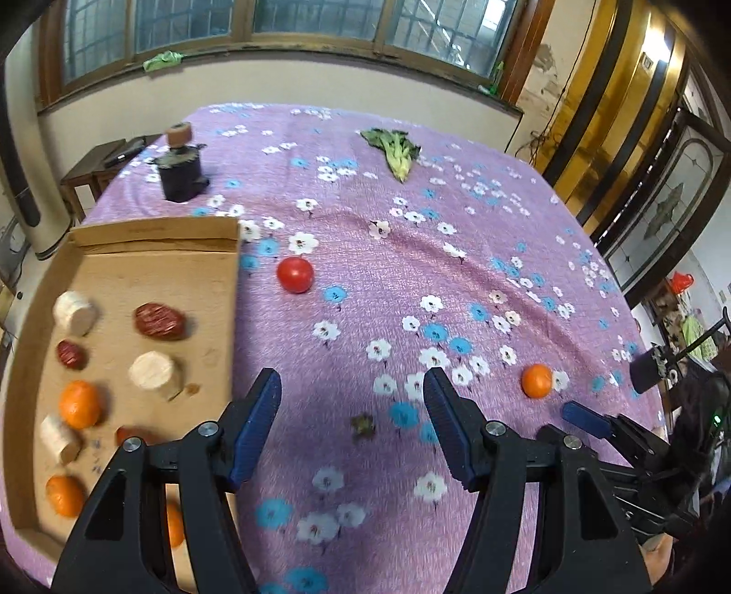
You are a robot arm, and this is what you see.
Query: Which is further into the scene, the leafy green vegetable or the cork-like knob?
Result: The leafy green vegetable.
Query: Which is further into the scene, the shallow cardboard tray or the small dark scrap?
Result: The shallow cardboard tray.
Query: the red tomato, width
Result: 32 mm.
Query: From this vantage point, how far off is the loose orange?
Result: 206 mm.
